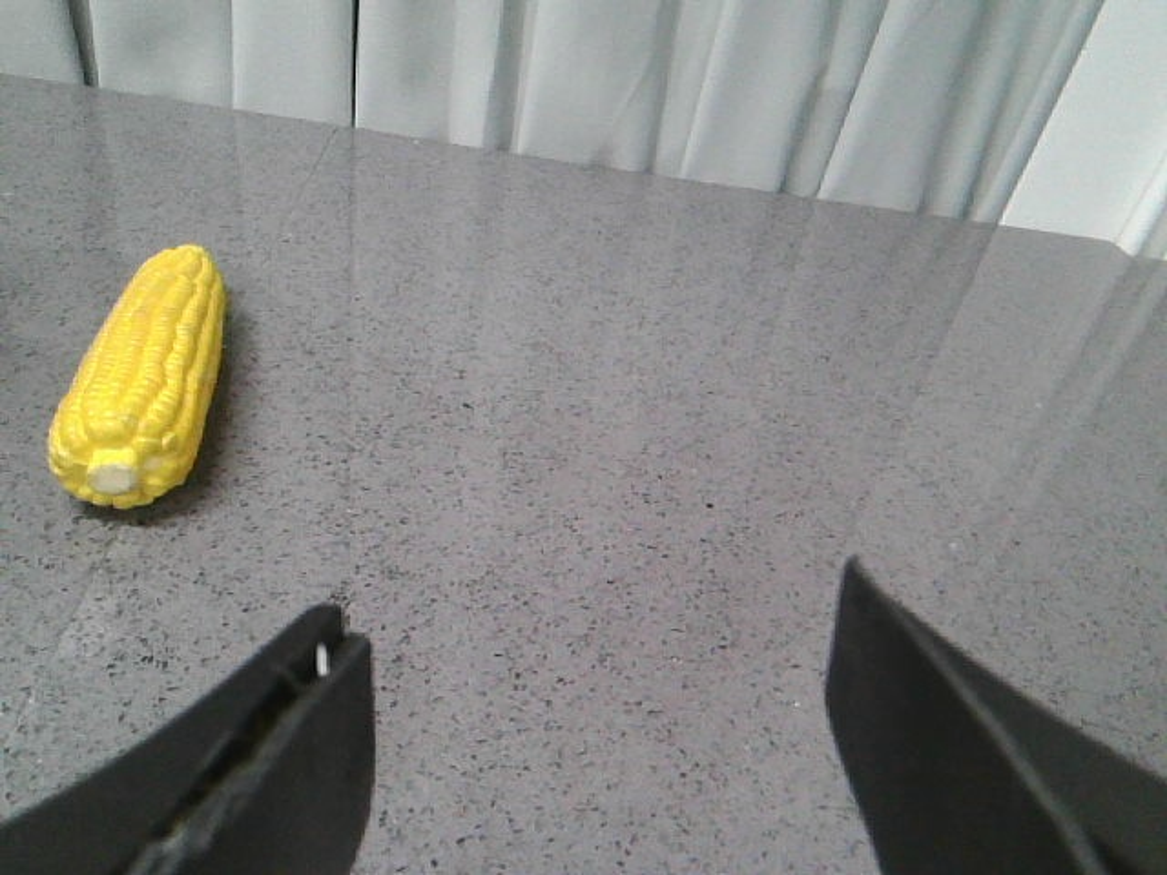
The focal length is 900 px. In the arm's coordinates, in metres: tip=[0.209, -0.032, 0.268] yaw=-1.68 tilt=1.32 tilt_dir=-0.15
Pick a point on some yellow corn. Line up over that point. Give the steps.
Yellow corn: at (128, 423)
Spot straight below the gripper: below the image
Error right in the image ≈ -0.149 m
Error up in the image ≈ 0.183 m
Image right, in the arm's axes = (cos(yaw), sin(yaw)) = (cos(-1.68), sin(-1.68)) = (-0.109, -0.994)
Image up, in the arm's axes = (-sin(yaw), cos(yaw)) = (0.994, -0.109)
Move = error right × image right + error up × image up = -0.149 × (-0.109, -0.994) + 0.183 × (0.994, -0.109) = (0.198, 0.128) m
New position = tip + move = (0.209, -0.032) + (0.198, 0.128) = (0.407, 0.096) m
Distance to move = √(0.198² + 0.128²) = 0.236 m
Lined up before the move (within 0.02 m)? 0.236 ≥ 0.02, so no
